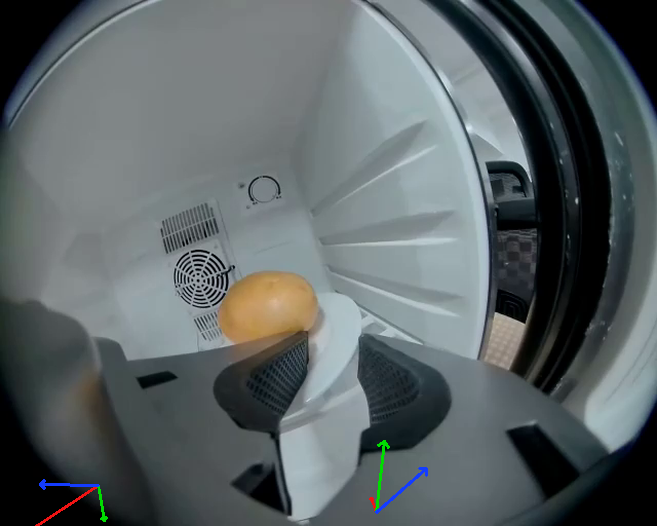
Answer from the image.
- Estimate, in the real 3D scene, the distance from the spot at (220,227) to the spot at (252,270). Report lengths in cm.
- 7.5 centimeters
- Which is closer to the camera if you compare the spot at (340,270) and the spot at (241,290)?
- The spot at (241,290)
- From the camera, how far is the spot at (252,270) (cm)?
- 20.4 centimeters
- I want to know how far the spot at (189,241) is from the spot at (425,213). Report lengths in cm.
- 26.1 centimeters
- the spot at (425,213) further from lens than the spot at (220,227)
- No
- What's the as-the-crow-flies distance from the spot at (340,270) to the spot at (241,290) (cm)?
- 11.8 centimeters
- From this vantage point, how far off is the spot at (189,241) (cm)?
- 16.9 centimeters
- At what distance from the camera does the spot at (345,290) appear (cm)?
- 20.3 centimeters
